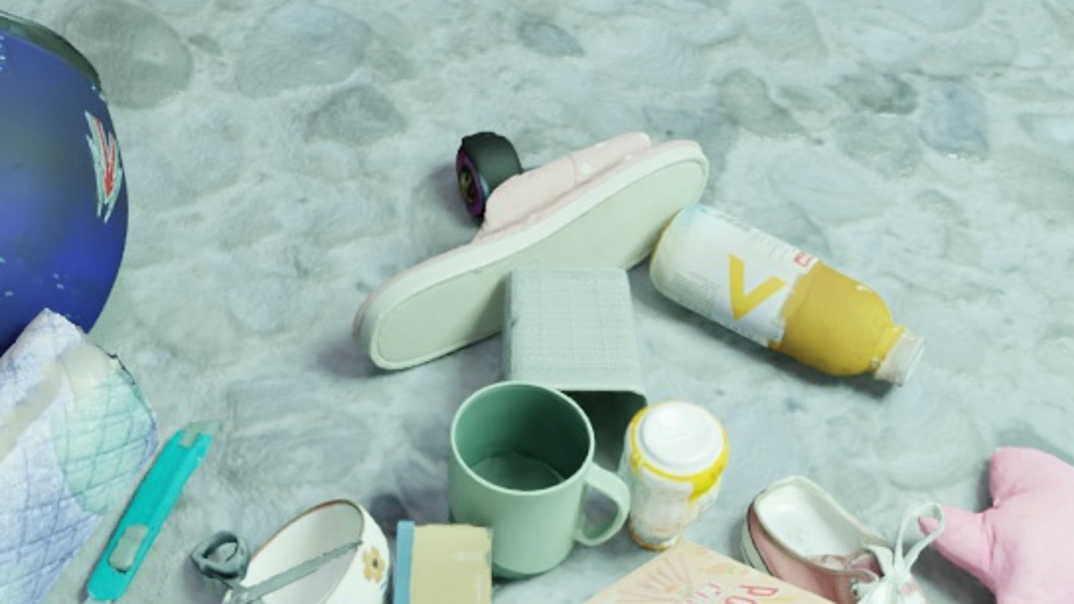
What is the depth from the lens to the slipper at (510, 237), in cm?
120.7
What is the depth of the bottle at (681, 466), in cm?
110.5
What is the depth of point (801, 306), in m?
1.183
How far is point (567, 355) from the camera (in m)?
1.119
